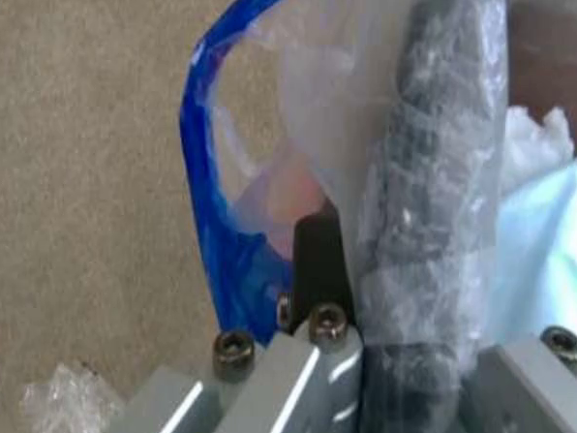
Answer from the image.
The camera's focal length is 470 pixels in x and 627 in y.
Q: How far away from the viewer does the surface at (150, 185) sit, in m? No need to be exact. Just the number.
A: 0.46
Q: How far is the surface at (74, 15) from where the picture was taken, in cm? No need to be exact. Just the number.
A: 46
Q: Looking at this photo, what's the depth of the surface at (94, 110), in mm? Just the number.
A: 458
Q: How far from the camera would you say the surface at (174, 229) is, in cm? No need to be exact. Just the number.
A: 46
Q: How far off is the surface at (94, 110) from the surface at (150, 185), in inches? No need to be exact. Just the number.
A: 3
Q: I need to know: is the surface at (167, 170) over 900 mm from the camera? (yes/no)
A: no
